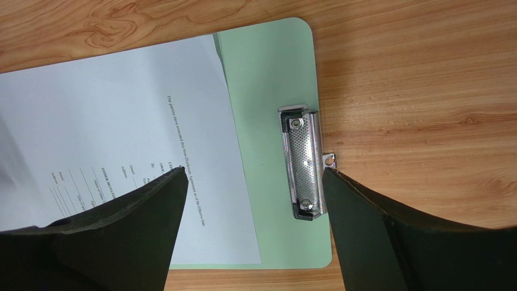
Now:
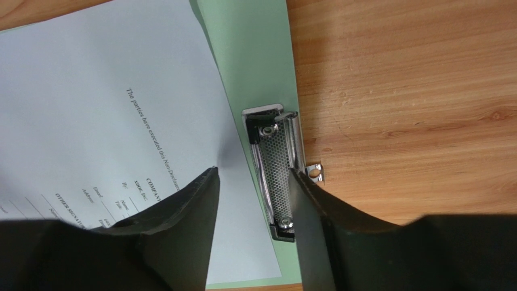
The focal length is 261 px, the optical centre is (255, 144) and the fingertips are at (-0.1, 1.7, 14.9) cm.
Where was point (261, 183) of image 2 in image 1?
[286, 165]
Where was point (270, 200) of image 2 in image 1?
[294, 181]
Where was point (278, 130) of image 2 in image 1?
[304, 124]
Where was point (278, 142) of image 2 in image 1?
[303, 133]
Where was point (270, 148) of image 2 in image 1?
[297, 138]
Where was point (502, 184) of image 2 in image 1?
[485, 180]
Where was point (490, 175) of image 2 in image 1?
[474, 172]
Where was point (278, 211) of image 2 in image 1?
[300, 193]
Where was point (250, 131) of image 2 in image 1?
[283, 124]
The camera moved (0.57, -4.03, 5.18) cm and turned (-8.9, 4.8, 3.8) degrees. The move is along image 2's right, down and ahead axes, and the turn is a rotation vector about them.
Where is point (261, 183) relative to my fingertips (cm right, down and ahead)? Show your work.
In image 1: (286, 165)
Lens distortion: small
Corrected for the turn = (286, 165) rotated by (8.9, -4.8, -3.8) degrees = (264, 123)
Shift in y = 123 - 183 = -60 px
Pixels from centre = 123 - 144 = -21 px
Depth = (focal length × move down - pixels from centre × move ahead) / shift = (261 × (-4.03) - (-21) × 5.18) / (-60) = (-1051.83 - (-108.78)) / (-60) = -943.05 / (-60) = 15.7 cm
Right of the camera = (x - centre x) × depth / focal length = (261 - 255) × 15.7 / 261 = 0.4 cm
Down from the camera = (y - centre y) × depth / focal length = (183 - 144) × 15.7 / 261 = 2.3 cm
Offset = (right, down, depth) - fingertips = (0.4, 2.3, 15.7) - (-0.1, 1.7, 14.9) = (0.5, 0.6, 0.8) cm
If I closed now, would that point be between the fingertips? yes
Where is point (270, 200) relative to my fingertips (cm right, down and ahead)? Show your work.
In image 1: (294, 181)
Lens distortion: small
Corrected for the turn = (294, 181) rotated by (8.9, -4.8, -3.8) degrees = (273, 138)
Shift in y = 138 - 200 = -62 px
Pixels from centre = 138 - 144 = -6 px
Depth = (focal length × move down - pixels from centre × move ahead) / shift = (261 × (-4.03) - (-6) × 5.18) / (-62) = (-1051.83 - (-31.08)) / (-62) = -1020.75 / (-62) = 16.5 cm
Right of the camera = (x - centre x) × depth / focal length = (270 - 255) × 16.5 / 261 = 0.9 cm
Down from the camera = (y - centre y) × depth / focal length = (200 - 144) × 16.5 / 261 = 3.5 cm
Offset = (right, down, depth) - fingertips = (0.9, 3.5, 16.5) - (-0.1, 1.7, 14.9) = (1.0, 1.8, 1.6) cm
If I closed now, would that point be between the fingertips? no
